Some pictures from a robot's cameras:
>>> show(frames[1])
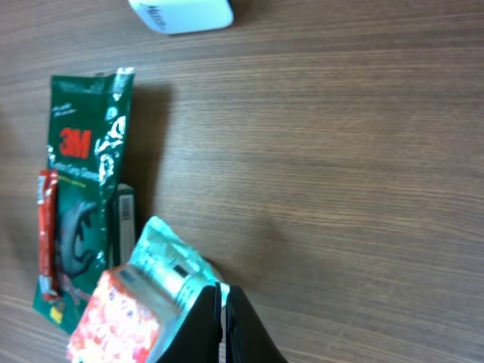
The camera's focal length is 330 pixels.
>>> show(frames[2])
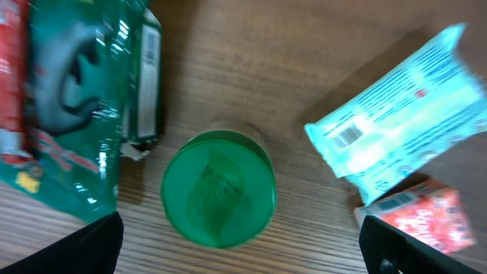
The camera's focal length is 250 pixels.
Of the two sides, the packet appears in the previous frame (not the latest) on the left.
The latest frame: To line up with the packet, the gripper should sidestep right.
